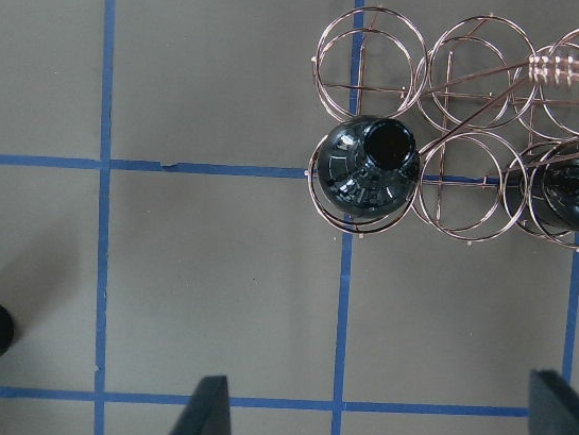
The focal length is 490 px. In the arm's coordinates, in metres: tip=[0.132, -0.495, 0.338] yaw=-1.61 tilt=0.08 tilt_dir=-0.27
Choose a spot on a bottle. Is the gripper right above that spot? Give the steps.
Bottle: at (369, 159)
Where the gripper would land: (346, 253)
Error right in the image ≈ 0.005 m
Error up in the image ≈ 0.078 m
Image right, in the arm's axes = (cos(yaw), sin(yaw)) = (cos(-1.61), sin(-1.61)) = (-0.039, -0.999)
Image up, in the arm's axes = (-sin(yaw), cos(yaw)) = (0.999, -0.039)
Move = error right × image right + error up × image up = 0.005 × (-0.039, -0.999) + 0.078 × (0.999, -0.039) = (0.078, -0.008) m
New position = tip + move = (0.132, -0.495) + (0.078, -0.008) = (0.210, -0.503) m
Distance to move = √(0.078² + (-0.008)²) = 0.078 m
Lined up (within 0.02 m)? 0.078 ≥ 0.02, so no
